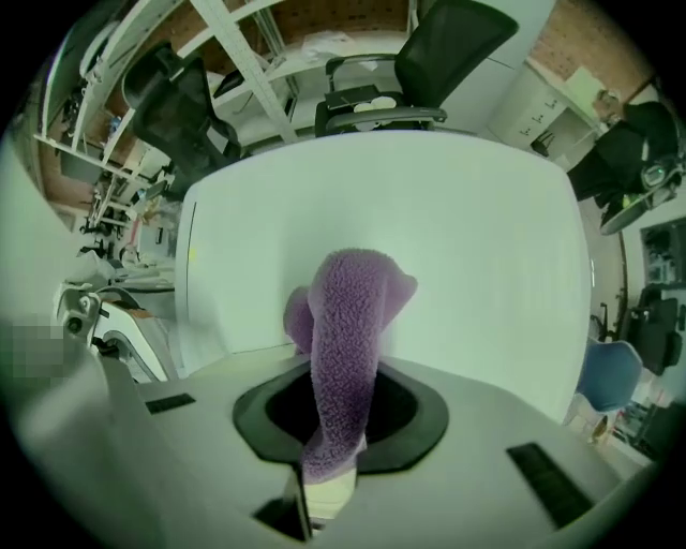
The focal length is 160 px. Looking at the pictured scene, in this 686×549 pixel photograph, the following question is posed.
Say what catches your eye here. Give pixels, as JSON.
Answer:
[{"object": "cloth", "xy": [348, 344]}]

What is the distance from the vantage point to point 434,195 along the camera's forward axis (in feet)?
0.610

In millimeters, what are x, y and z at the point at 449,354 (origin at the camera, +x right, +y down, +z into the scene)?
(138, 108, 182)

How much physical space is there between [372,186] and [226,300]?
0.266m

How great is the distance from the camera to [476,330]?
17.9cm

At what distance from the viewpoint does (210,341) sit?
214 millimetres

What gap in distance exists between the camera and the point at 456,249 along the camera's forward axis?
0.601 feet

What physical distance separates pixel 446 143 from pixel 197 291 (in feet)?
1.515

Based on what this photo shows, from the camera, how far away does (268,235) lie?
0.205m

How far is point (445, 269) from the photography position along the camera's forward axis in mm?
185

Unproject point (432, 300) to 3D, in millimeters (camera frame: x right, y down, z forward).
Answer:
(107, 34, 186)

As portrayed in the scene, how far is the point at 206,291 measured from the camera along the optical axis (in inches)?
8.47

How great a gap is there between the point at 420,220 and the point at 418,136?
13.7 centimetres

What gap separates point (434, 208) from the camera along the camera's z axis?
18.6 centimetres

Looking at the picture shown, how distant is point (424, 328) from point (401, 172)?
8.10 inches
